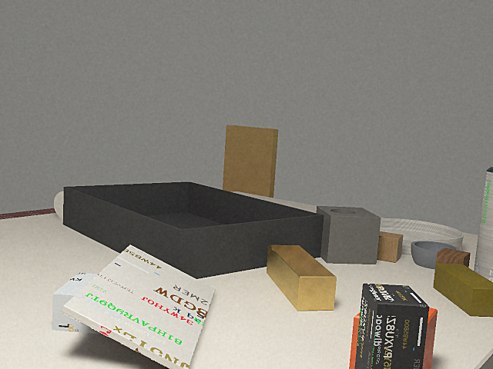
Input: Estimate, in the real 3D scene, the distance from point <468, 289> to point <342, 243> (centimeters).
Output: approximately 18.1 centimeters
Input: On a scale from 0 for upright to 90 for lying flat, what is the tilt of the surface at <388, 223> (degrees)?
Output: approximately 3 degrees
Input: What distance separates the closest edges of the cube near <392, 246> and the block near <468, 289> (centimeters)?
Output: approximately 9.7 centimeters
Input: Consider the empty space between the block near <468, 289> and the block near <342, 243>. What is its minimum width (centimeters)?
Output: approximately 9.4 centimeters
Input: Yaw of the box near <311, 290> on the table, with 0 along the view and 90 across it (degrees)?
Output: approximately 12 degrees
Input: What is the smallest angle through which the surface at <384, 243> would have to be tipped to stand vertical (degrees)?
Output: approximately 0 degrees
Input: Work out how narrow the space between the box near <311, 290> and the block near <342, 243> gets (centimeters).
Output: approximately 6.6 centimeters
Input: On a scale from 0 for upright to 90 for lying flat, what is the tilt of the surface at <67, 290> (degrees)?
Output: approximately 89 degrees
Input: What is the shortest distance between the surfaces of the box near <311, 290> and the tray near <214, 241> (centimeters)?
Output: approximately 2.0 centimeters
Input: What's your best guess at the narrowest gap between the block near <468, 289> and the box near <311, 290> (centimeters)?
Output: approximately 13.1 centimeters
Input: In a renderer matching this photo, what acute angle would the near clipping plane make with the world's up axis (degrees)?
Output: approximately 8 degrees
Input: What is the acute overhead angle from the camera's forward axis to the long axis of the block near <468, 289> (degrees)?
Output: approximately 5 degrees
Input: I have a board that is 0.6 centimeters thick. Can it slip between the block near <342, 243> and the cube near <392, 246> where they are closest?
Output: no
